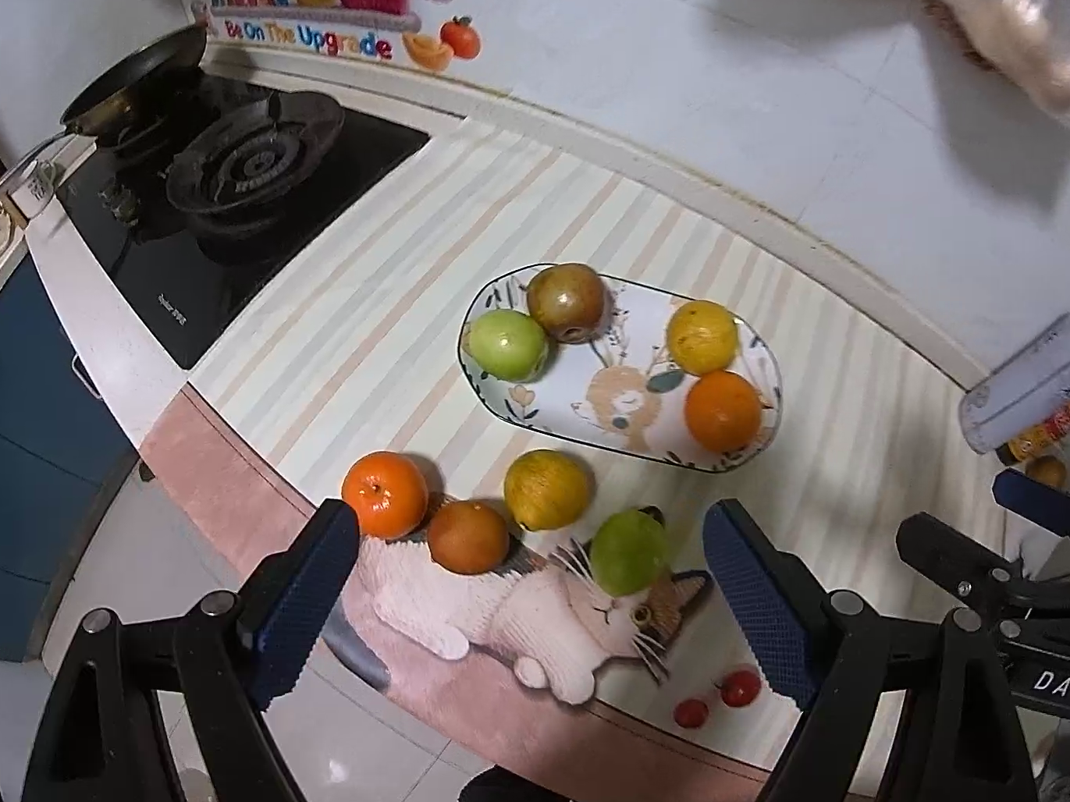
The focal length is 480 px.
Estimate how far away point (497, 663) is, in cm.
29.9
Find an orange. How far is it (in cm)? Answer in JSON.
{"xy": [722, 404], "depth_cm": 33.8}
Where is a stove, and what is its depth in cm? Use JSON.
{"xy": [262, 168], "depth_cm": 50.2}
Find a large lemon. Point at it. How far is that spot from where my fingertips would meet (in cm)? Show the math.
Where the fingertips would meet: at (527, 494), depth: about 13.1 cm
Large lemon: at (701, 327), depth: about 35.9 cm
Forward = object depth - fingertip depth = 35.9 - 13.1 = 22.8 cm
Right of the fingertips: about 13.6 cm
Down from the fingertips: about -6.8 cm
Straight-line distance = sqrt(forward^2 + right^2 + down^2) = sqrt(22.8^2 + 13.6^2 + (-6.8)^2) = 27.4 cm
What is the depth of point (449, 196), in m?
0.50
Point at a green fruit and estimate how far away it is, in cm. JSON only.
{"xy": [631, 545], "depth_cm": 29.7}
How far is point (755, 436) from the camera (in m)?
0.35
